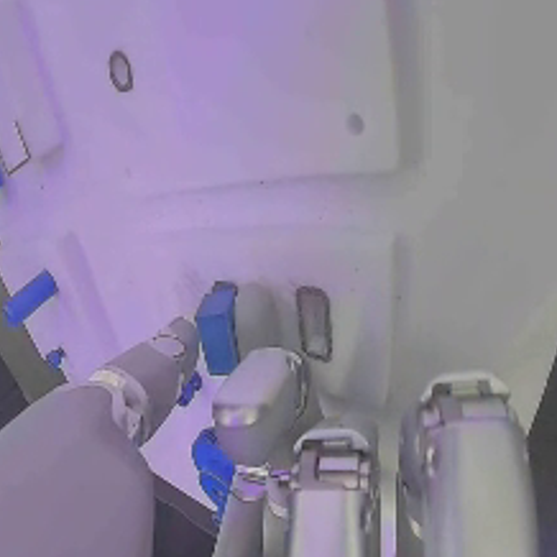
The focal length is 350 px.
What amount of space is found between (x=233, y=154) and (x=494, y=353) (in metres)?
0.094

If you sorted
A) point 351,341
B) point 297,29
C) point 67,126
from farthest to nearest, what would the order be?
point 67,126
point 351,341
point 297,29

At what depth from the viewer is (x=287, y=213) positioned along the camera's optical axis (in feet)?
0.384

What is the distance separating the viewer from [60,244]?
0.618ft

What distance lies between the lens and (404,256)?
103 mm

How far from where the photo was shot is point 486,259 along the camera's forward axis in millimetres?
91

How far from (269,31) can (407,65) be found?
0.115 ft

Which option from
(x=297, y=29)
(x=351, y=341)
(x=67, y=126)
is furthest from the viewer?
(x=67, y=126)

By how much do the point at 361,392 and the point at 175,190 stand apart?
0.092m

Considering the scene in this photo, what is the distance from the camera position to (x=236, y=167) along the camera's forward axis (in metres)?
0.111

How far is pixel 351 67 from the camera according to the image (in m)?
0.083

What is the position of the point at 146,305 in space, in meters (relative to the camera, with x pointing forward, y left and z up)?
(0.179, 0.071, -0.010)

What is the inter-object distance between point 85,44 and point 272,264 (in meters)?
0.102

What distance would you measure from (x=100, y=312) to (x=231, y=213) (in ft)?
0.442

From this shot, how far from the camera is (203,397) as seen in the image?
19.9 centimetres

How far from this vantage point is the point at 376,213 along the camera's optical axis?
0.103 meters

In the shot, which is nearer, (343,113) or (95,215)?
(343,113)

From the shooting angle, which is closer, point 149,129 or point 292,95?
point 292,95

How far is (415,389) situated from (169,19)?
127mm

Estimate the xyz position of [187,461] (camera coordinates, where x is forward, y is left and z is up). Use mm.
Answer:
(254, 72, -117)

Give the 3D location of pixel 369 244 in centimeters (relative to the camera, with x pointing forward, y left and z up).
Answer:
(10.2, -2.6, 0.9)

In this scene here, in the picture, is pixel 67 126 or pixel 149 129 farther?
pixel 67 126

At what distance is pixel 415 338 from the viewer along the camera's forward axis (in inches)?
4.42
